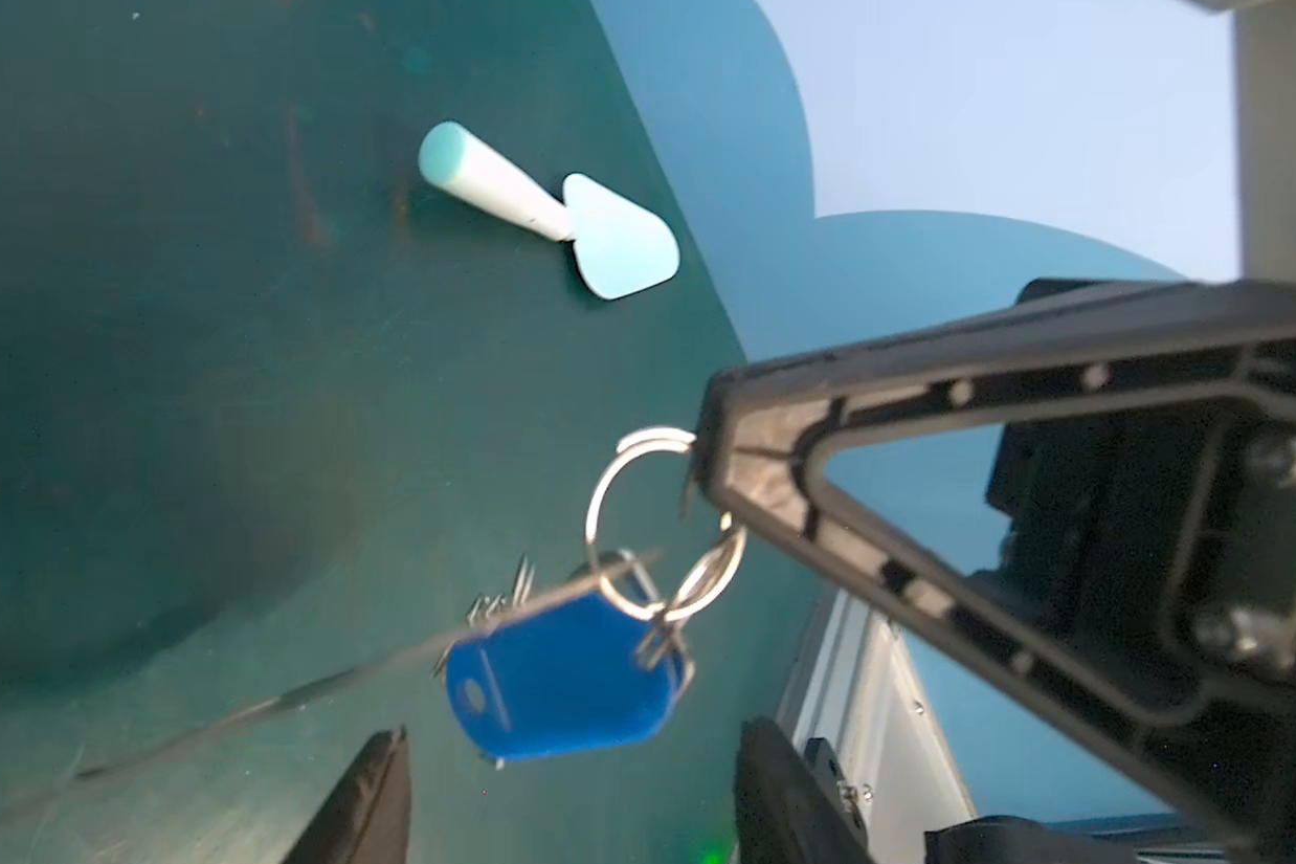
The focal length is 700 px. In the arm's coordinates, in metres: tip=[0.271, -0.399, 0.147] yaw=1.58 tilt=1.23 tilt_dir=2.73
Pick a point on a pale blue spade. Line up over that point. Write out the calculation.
Pale blue spade: pixel (626, 247)
Where the gripper would land: (142, 800)
Gap right in the image ~ 0.177 m
Gap up in the image ~ 0.256 m
Image right, in the arm's axes = (cos(yaw), sin(yaw)) = (cos(1.58), sin(1.58)) = (-0.009, 1.000)
Image up, in the arm's axes = (-sin(yaw), cos(yaw)) = (-1.000, -0.009)
Move = gap right * image right + gap up * image up = 0.177 * (-0.009, 1.000) + 0.256 * (-1.000, -0.009) = (-0.258, 0.175) m
New position = tip + move = (0.271, -0.399) + (-0.258, 0.175) = (0.013, -0.224) m
Distance to move = sqrt((-0.258)**2 + 0.175**2) = 0.312 m
Already lined up (within 0.02 m)? 0.312 >= 0.02, so no
